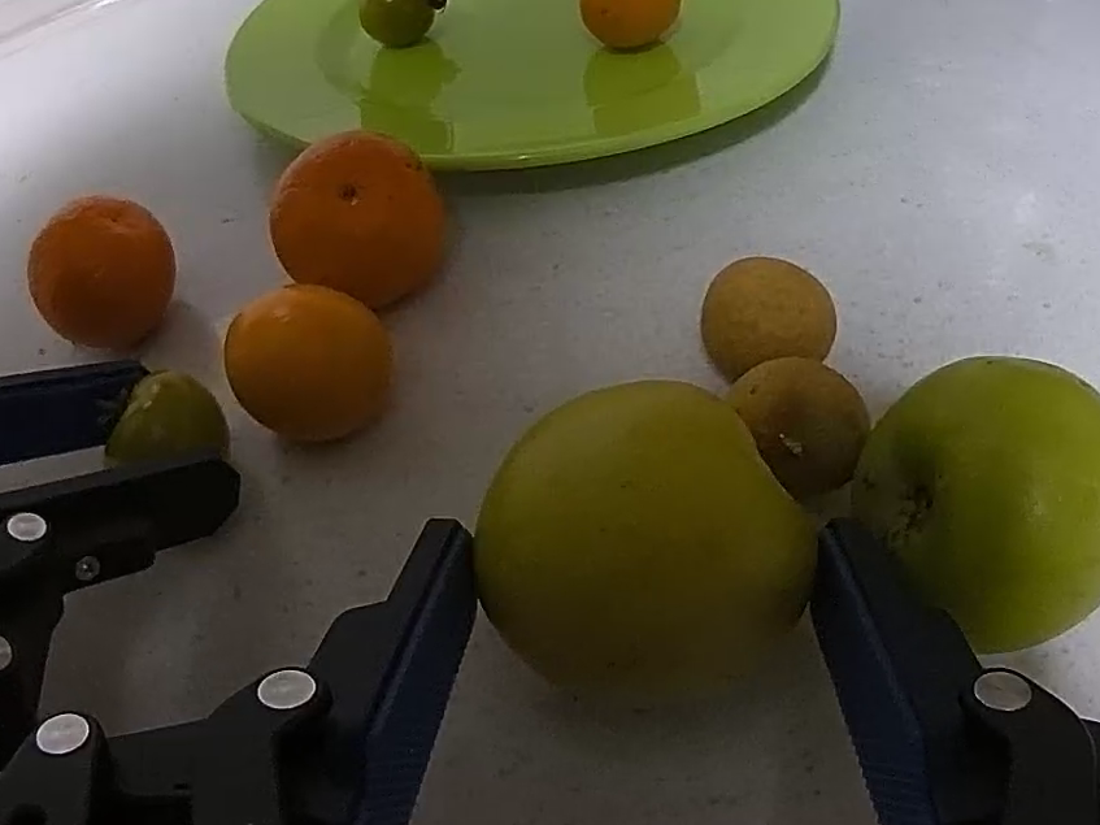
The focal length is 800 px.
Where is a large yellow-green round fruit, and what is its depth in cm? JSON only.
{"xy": [648, 534], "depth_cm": 9.7}
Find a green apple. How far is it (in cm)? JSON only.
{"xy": [1003, 502], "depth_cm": 10.2}
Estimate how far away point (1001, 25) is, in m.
0.294
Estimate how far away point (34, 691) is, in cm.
7.7
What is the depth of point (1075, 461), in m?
0.101
